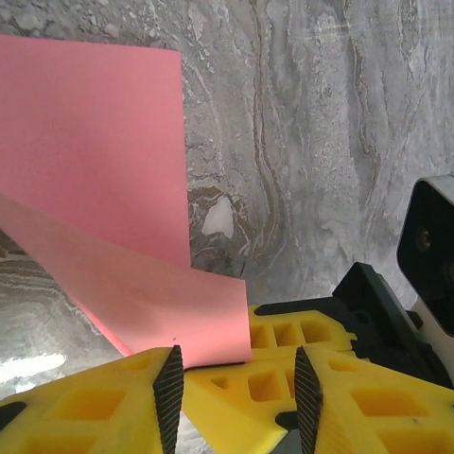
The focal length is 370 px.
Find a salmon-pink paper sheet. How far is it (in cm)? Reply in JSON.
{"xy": [60, 134], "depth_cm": 9.7}
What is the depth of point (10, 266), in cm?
9.6
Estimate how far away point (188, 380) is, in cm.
12.6
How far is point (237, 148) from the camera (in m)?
0.160
